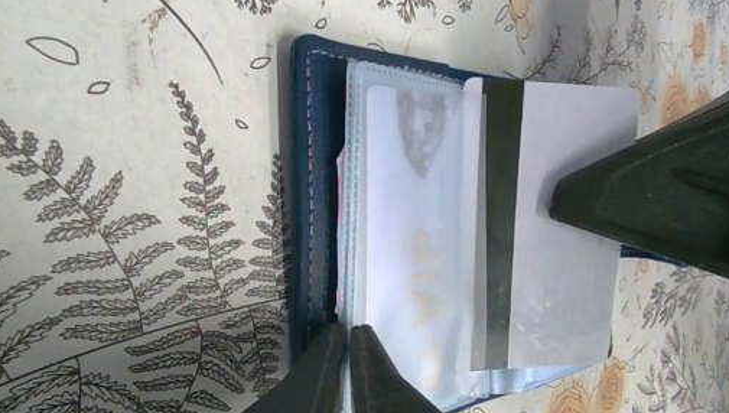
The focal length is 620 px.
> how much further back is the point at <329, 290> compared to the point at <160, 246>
2.6 cm
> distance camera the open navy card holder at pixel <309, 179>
14.4 cm
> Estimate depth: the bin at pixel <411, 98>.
no bin in view
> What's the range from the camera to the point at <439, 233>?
17.0 cm
